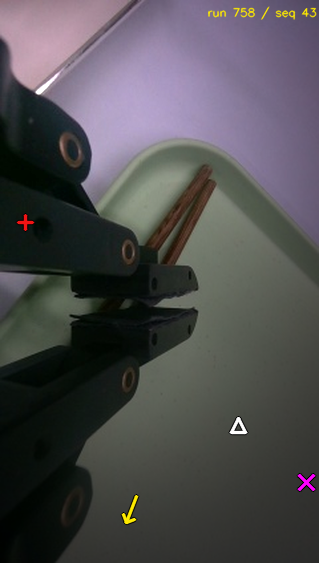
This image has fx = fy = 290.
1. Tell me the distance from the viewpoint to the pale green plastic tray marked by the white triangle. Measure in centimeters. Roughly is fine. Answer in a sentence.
The estimated depth of the pale green plastic tray marked by the white triangle from the camera is 13 cm.
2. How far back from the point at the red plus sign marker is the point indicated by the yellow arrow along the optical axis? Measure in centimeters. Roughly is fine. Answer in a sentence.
Relative to the point at the red plus sign marker, the point indicated by the yellow arrow is further back by 6 cm.
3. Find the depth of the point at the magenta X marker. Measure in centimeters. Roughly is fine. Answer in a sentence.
The point at the magenta X marker has a depth from the camera of 15 cm.
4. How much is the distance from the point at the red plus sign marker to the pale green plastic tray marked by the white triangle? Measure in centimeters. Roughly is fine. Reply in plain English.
Straight-line distance, the point at the red plus sign marker to the pale green plastic tray marked by the white triangle: 13 cm.
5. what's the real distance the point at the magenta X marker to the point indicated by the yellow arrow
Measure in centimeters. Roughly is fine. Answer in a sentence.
Going straight from the point at the magenta X marker to the point indicated by the yellow arrow covers 10 cm.
